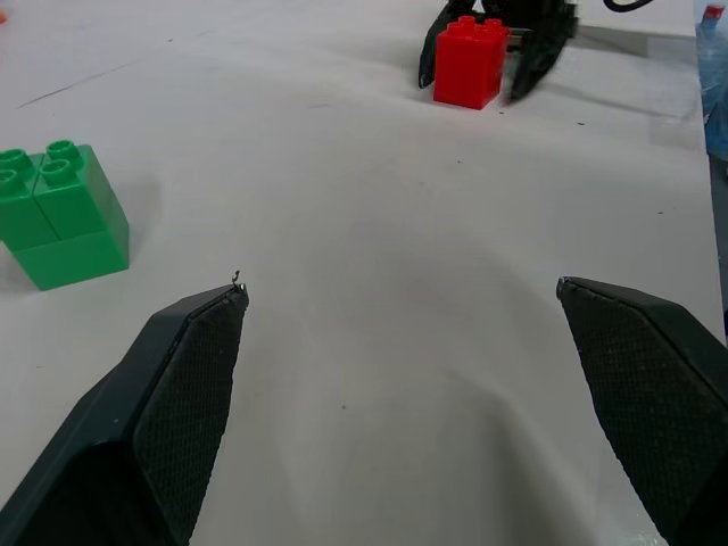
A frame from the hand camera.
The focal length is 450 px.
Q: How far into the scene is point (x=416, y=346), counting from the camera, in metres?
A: Around 0.142 m.
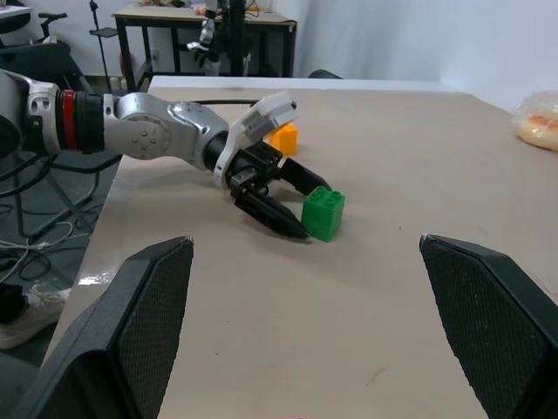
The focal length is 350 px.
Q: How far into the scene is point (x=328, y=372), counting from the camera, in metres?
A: Around 0.209 m.
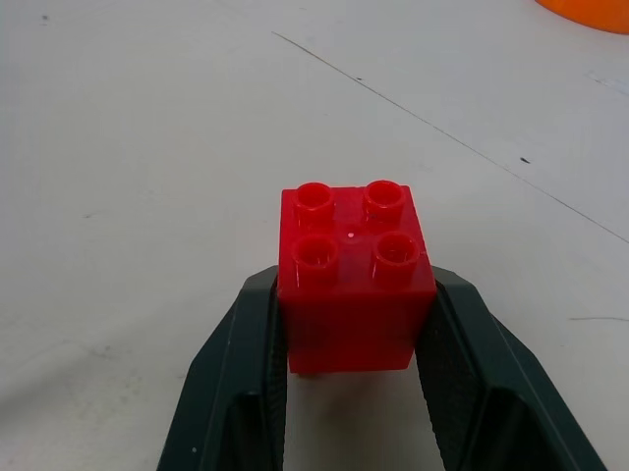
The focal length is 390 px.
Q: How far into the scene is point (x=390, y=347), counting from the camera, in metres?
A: Around 0.086 m.
